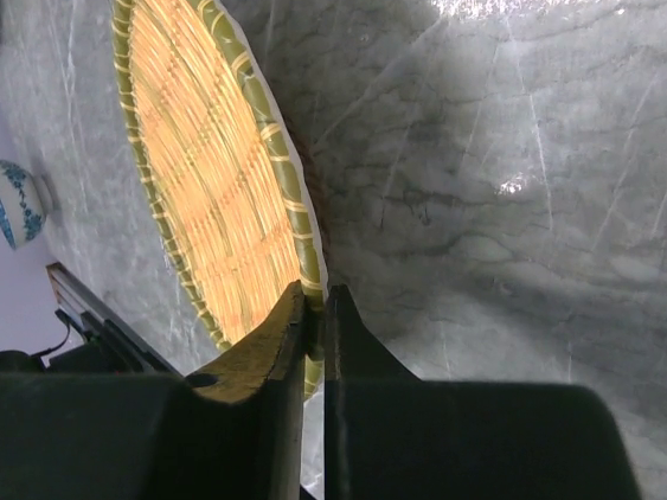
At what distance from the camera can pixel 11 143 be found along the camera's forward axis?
695mm

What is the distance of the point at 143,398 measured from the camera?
0.111ft

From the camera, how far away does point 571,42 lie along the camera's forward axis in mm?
104

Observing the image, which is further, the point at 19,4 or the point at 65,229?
the point at 65,229

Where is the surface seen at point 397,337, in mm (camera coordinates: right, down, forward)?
(25, 34, 182)

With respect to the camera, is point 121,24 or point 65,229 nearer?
point 121,24

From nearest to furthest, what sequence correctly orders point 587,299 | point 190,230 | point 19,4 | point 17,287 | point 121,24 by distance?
point 587,299 < point 121,24 < point 190,230 < point 19,4 < point 17,287

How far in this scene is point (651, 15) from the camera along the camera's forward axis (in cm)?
9.2

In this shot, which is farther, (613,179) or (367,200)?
(367,200)

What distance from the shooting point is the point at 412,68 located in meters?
0.137

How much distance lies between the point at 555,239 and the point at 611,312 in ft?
0.074

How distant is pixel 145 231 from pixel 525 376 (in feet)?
1.003

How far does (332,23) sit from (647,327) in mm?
129

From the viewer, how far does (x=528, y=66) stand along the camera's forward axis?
0.368 feet

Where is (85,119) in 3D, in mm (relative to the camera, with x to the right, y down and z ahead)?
(-207, -110, 385)

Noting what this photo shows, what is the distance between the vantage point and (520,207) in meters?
0.126

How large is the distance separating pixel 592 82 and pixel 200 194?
165 mm

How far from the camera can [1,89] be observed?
0.618m

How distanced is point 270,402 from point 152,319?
0.392 metres

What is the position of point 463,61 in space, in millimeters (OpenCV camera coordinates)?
(35, -51, 124)

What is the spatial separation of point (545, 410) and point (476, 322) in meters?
0.123

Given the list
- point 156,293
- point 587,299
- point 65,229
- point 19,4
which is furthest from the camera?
point 65,229

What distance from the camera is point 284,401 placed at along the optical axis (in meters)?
0.081
